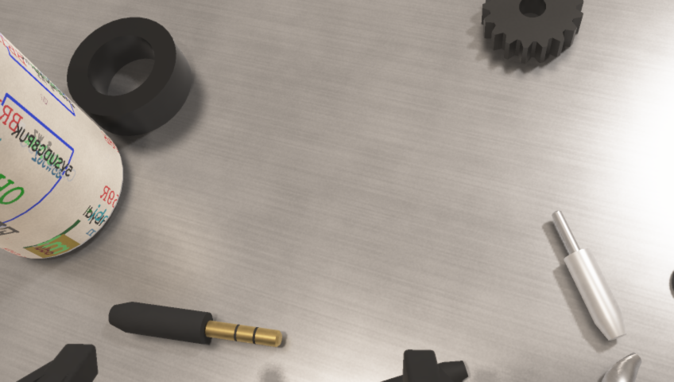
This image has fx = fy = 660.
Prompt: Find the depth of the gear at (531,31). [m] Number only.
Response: 0.278

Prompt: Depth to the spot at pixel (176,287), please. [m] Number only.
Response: 0.272

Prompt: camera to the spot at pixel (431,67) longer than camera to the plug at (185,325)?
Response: Yes.

